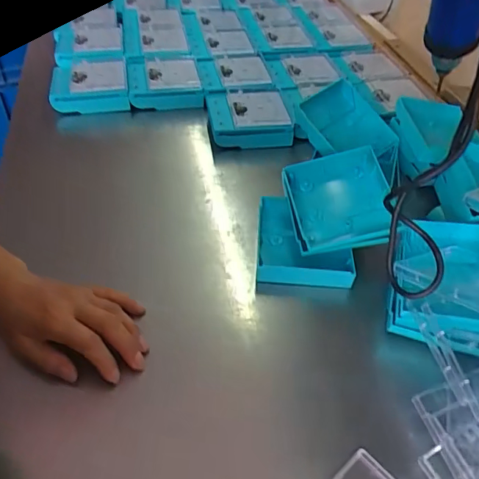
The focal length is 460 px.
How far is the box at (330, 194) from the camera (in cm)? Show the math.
Edge pixels: (290, 212), (389, 187)
Real span ≈ 11.2 cm
Span in pixels = √((389 - 290)² + (212 - 187)²) = 102 px
Depth = focal length × real span / span in pixels = 460 × 11.2 / 102 = 50.5 cm
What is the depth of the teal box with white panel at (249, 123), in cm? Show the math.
Edge pixels: (207, 120), (293, 120)
Real span ≈ 12.6 cm
Span in pixels = 293 - 207 = 86 px
Depth = focal length × real span / span in pixels = 460 × 12.6 / 86 = 67.4 cm
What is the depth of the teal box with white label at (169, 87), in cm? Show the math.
Edge pixels: (127, 84), (201, 84)
Real span ≈ 11.8 cm
Span in pixels = 201 - 127 = 74 px
Depth = focal length × real span / span in pixels = 460 × 11.8 / 74 = 73.4 cm
